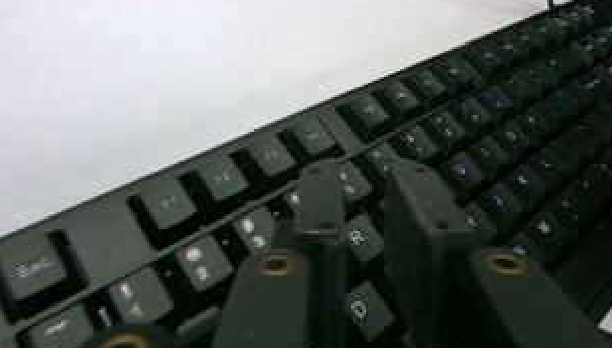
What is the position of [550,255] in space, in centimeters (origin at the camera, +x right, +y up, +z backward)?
(9.2, -3.1, -16.1)

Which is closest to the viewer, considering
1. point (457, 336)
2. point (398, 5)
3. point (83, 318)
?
point (457, 336)

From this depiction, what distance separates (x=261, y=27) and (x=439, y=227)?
17.6 cm

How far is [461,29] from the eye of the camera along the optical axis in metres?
0.26

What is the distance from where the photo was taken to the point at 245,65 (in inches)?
8.12

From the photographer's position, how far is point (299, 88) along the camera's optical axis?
20.6cm

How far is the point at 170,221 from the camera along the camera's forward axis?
0.436ft

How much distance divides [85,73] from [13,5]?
5.1cm

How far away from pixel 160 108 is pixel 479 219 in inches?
5.26

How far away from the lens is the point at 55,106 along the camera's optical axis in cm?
17.1

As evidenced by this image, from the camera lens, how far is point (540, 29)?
244 millimetres

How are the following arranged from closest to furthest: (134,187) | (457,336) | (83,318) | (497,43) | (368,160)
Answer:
(457,336) → (83,318) → (134,187) → (368,160) → (497,43)

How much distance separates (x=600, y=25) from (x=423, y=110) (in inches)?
6.92

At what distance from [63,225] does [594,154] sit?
0.22 metres

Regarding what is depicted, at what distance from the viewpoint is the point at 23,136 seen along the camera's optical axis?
0.530 feet

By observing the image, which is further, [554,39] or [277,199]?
[554,39]

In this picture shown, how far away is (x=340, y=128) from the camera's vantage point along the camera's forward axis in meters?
0.17

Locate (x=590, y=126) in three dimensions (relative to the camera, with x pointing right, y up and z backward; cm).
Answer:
(14.1, 2.3, -20.8)

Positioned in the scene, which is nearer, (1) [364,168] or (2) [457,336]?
(2) [457,336]

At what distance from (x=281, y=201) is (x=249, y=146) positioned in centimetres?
2.3

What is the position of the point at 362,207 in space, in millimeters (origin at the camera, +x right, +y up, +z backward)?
(20, -12, -155)

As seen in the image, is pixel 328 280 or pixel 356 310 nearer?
pixel 328 280

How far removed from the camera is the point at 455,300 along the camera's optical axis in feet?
0.24
